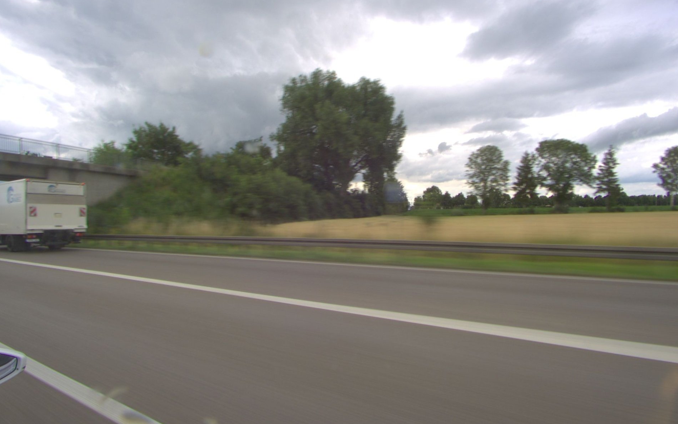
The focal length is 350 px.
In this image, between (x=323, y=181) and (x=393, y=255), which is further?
(x=323, y=181)

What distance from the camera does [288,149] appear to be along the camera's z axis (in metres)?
58.4

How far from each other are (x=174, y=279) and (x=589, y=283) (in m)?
9.90

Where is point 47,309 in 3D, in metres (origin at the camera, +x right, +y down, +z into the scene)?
(-4.90, 1.57, 5.86)

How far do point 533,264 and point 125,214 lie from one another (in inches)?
1078

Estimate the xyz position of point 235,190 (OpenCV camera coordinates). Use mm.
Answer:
(-10756, -2136, 36375)

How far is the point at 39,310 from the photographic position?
581cm

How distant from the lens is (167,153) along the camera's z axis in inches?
2181

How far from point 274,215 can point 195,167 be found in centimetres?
1100

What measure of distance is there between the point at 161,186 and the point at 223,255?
24.0m

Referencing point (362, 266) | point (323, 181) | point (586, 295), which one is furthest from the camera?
point (323, 181)

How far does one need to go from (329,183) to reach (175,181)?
103ft

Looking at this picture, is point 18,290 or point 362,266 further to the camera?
point 362,266

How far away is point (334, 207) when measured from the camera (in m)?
55.6

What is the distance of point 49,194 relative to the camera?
1669cm

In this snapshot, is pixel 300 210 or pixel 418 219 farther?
pixel 300 210

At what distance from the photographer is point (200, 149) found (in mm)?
39582

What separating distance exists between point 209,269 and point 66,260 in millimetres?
6770

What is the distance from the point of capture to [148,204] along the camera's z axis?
99.6ft

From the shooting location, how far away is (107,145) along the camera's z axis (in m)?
44.9

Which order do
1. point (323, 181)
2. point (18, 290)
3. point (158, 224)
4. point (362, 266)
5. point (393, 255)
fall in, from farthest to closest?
point (323, 181)
point (158, 224)
point (393, 255)
point (362, 266)
point (18, 290)

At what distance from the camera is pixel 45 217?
16545mm

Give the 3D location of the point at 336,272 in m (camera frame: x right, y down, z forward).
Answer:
(-0.08, 1.65, 9.88)
